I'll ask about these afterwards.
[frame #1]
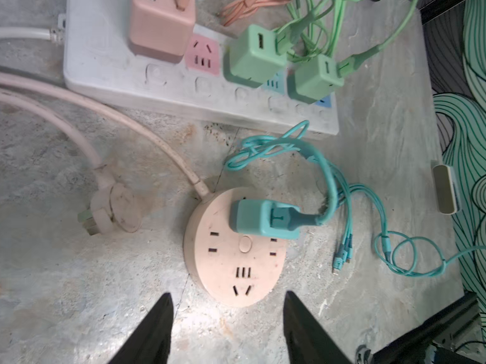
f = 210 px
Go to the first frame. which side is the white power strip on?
left
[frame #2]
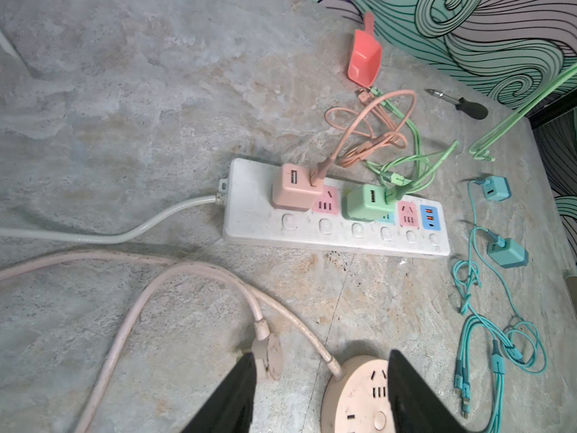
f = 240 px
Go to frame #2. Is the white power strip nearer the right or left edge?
right
